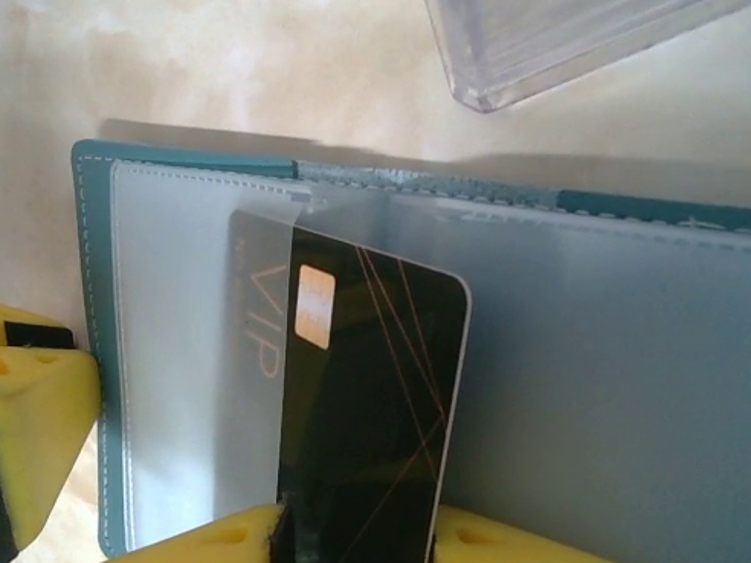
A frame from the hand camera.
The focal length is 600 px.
Q1. what in-plane offset gets the end effector aligned with the dark card at column 377, row 322 in the wrist cam view
Give it in inches. Number only. Count right and down as positive.
A1. [0.1, -1.4]

